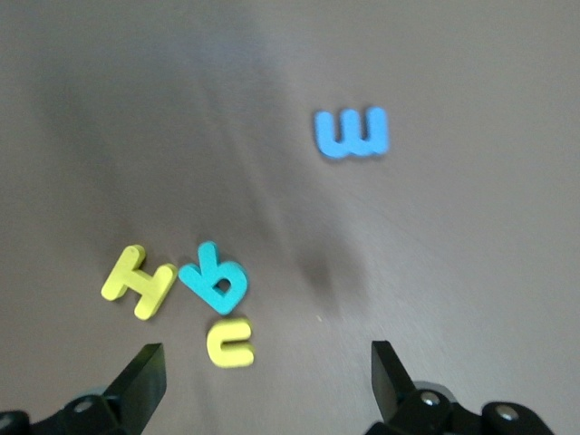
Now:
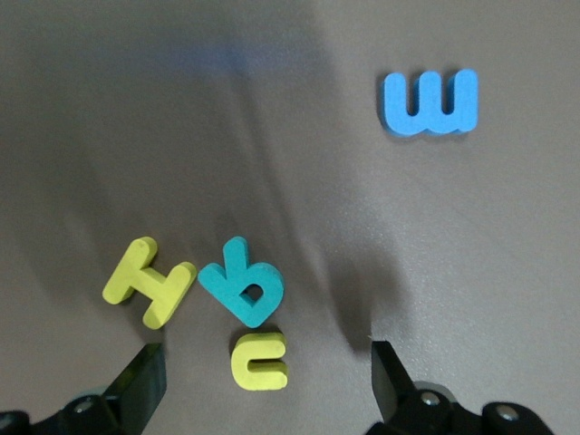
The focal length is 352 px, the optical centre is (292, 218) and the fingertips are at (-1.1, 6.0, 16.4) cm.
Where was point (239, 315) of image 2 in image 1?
[213, 304]
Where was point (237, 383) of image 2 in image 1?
[213, 361]
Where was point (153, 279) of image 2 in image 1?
[142, 278]
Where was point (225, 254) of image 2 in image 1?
[199, 255]
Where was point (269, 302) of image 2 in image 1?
[236, 292]
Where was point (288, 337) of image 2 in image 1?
[253, 321]
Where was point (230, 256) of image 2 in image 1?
[204, 257]
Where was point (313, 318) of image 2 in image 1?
[272, 304]
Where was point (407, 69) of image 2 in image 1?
[334, 108]
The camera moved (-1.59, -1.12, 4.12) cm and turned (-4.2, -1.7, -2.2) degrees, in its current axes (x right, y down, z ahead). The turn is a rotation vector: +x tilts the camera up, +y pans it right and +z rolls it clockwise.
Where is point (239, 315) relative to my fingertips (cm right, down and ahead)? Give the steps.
Match in image 1: (213, 304)
Lens distortion: small
With the camera's turn undone = (213, 304) rotated by (4.2, 1.7, 2.2) degrees = (222, 274)
Disparity in y = 274 - 315 = -41 px
Pixels from centre = 274 - 218 = 56 px
Depth = (focal length * move down - pixels from centre * move ahead) / disparity = (352 * (-1.12) - 56 * 4.12) / (-41) = (-394.24 - 230.72) / (-41) = -624.96 / (-41) = 15.2 cm
Right of the camera = (x - centre x) * depth / focal length = (239 - 292) * 15.2 / 352 = -2.3 cm
Down from the camera = (y - centre y) * depth / focal length = (315 - 218) * 15.2 / 352 = 4.2 cm
From the fingertips = (right, down, depth) - fingertips = (-2.3, 4.2, 15.2) - (-1.1, 6.0, 16.4) = (-1.2, -1.8, -1.2) cm
Between the fingers? no
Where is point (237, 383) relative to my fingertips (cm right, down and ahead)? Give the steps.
Match in image 1: (213, 361)
Lens distortion: small
With the camera's turn undone = (213, 361) rotated by (4.2, 1.7, 2.2) degrees = (221, 328)
Disparity in y = 328 - 383 = -55 px
Pixels from centre = 328 - 218 = 110 px
Depth = (focal length * move down - pixels from centre * move ahead) / disparity = (352 * (-1.12) - 110 * 4.12) / (-55) = (-394.24 - 453.2) / (-55) = -847.44 / (-55) = 15.4 cm
Right of the camera = (x - centre x) * depth / focal length = (237 - 292) * 15.4 / 352 = -2.4 cm
Down from the camera = (y - centre y) * depth / focal length = (383 - 218) * 15.4 / 352 = 7.2 cm
From the fingertips = (right, down, depth) - fingertips = (-2.4, 7.2, 15.4) - (-1.1, 6.0, 16.4) = (-1.3, 1.2, -1.0) cm
Between the fingers? maybe
